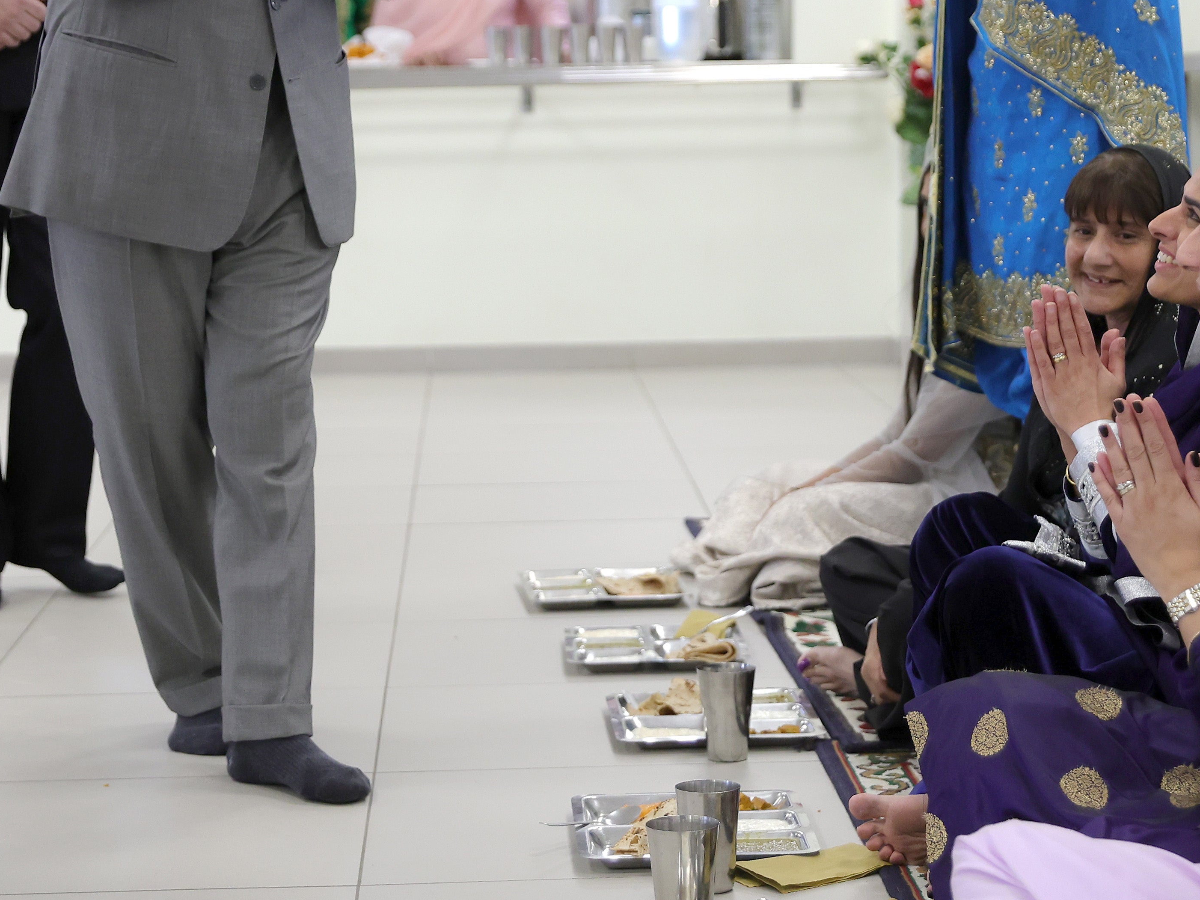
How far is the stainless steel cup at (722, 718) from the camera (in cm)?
239.3
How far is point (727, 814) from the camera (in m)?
1.98
